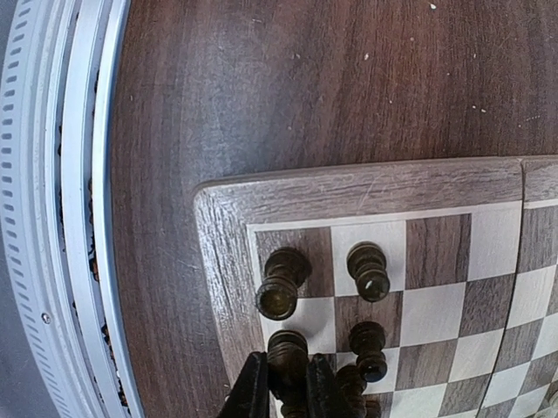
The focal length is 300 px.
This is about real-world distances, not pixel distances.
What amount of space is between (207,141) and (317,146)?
0.173ft

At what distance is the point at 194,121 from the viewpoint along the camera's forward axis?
13.7 centimetres

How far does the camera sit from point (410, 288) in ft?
0.371

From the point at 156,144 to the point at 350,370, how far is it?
148mm

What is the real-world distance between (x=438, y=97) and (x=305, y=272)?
10.1 cm

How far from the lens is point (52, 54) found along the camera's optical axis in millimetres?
137

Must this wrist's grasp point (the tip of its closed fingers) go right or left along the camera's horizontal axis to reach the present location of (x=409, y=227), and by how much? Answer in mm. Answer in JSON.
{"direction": "right", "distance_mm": 47}

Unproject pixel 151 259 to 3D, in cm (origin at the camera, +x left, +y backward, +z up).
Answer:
(7.5, -15.4, -3.0)

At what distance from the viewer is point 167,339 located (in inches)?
6.46

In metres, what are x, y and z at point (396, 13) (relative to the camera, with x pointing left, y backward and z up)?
(-0.055, -0.115, 0.094)

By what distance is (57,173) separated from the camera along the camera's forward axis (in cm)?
15.4

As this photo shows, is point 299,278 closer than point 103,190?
Yes

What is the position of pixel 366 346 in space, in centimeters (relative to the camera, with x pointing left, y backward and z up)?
(-3.3, -10.7, -5.6)

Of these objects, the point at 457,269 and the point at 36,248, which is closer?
the point at 457,269

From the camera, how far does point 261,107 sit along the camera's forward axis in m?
0.132

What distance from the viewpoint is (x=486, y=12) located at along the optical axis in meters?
0.107

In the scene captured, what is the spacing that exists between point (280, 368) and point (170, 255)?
92 mm

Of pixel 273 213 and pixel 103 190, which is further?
pixel 103 190

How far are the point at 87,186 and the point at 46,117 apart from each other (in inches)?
2.37

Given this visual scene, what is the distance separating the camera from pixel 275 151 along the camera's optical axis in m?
0.135

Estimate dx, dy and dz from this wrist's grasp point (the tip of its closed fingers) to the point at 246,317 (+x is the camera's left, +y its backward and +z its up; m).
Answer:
(0.018, -0.034, 0.005)

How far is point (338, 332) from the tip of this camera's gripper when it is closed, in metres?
0.037

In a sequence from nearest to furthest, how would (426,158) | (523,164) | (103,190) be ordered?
1. (523,164)
2. (426,158)
3. (103,190)

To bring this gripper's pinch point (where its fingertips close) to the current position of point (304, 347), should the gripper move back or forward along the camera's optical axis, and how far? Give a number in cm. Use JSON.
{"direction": "forward", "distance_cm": 2.1}

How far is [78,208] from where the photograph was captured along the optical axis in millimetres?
155

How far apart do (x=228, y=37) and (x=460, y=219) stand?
0.439 feet

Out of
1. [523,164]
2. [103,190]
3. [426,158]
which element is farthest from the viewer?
[103,190]
